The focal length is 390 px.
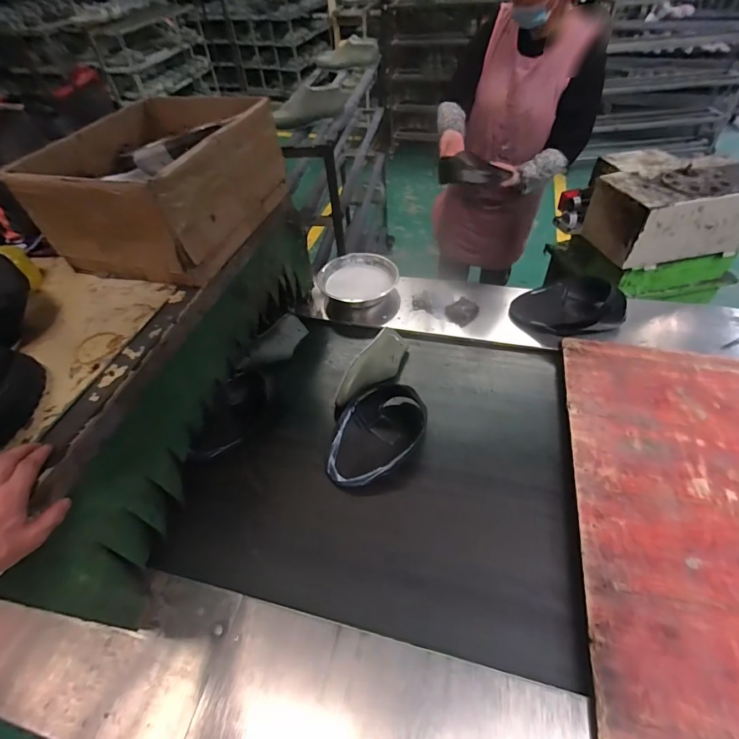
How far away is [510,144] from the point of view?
4.669 feet

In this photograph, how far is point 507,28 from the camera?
1.329 metres

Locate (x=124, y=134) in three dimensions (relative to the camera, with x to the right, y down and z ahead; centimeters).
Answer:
(-54.2, -52.1, 87.4)

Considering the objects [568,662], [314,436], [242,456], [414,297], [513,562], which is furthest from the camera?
[414,297]

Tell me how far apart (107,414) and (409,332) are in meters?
0.787

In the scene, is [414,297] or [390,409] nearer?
[390,409]

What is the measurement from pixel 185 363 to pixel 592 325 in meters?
1.022

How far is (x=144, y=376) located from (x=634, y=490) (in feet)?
2.946

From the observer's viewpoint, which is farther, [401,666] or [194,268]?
[194,268]

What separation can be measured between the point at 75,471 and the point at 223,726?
43.7 cm

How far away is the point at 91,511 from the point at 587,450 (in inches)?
35.07

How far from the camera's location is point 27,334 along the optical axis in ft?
2.169

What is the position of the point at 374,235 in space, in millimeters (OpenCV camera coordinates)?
(31, -798, 2349)

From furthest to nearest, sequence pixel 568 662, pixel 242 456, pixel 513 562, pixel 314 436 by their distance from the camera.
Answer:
1. pixel 314 436
2. pixel 242 456
3. pixel 513 562
4. pixel 568 662

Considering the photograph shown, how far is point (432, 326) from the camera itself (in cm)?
117.2

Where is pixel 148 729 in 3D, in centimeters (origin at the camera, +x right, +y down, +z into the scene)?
(-32.7, 53.3, 58.3)

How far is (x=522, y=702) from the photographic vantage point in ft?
1.898

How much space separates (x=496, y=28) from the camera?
4.401ft

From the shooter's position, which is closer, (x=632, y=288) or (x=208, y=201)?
(x=208, y=201)

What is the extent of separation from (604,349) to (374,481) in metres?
0.700

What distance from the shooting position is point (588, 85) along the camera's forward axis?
4.197 ft

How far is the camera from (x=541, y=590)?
0.673 m

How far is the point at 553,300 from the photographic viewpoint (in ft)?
3.840
